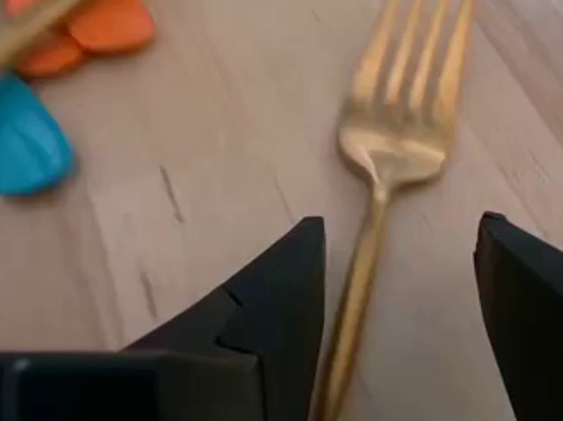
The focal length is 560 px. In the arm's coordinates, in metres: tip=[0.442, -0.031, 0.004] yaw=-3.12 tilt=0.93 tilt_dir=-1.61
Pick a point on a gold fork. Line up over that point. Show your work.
Gold fork: pixel (393, 155)
Going straight down, the gripper lands at: (400, 259)
Error right in the picture ≈ 0.000 m
Error up in the picture ≈ 0.025 m
Picture right, in the arm's axes = (cos(yaw), sin(yaw)) = (cos(-3.12), sin(-3.12)) = (-1.000, -0.022)
Picture up, in the arm's axes = (-sin(yaw), cos(yaw)) = (0.022, -1.000)
Move = error right * picture right + error up * picture up = 0.000 * (-1.000, -0.022) + 0.025 * (0.022, -1.000) = (0.001, -0.025) m
New position = tip + move = (0.442, -0.031) + (0.001, -0.025) = (0.443, -0.056) m
Distance to move = sqrt(0.001^2 + (-0.025)^2) = 0.025 m
Already lined up (within 0.02 m)? 0.025 >= 0.02, so no
